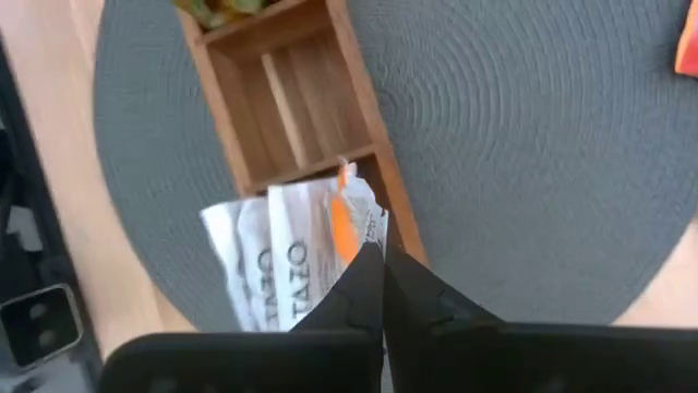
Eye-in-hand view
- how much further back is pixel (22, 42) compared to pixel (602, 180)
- about 4.4 cm
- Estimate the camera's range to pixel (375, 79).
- about 20.9 cm
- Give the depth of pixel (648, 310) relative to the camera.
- about 20.1 cm
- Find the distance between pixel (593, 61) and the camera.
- about 19.2 cm
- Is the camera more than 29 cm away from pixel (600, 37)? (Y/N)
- N
